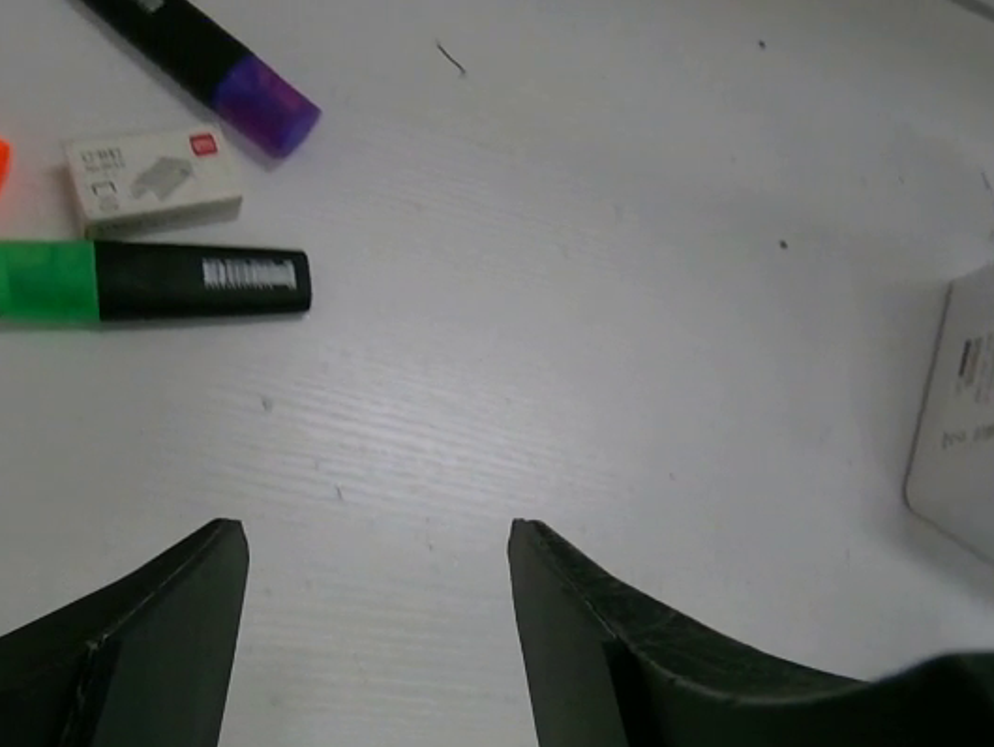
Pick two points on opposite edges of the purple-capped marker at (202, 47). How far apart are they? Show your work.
Actual size ≈ 2.5 cm
Opposite edges: (176, 82), (219, 27)
Apparent size = √((219 - 176)² + (82 - 27)²) = 70 px
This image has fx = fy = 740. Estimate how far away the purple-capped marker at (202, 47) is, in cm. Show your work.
Depth = focal length × actual size / apparent size = 740 × 2.5 / 70 = 26.4 cm
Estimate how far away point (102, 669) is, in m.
0.080
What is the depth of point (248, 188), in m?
0.277
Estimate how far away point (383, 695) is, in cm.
25.9
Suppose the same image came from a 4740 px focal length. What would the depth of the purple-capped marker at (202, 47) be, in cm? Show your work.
Depth = focal length × actual size / apparent size = 4740 × 2.5 / 70 = 169.3 cm
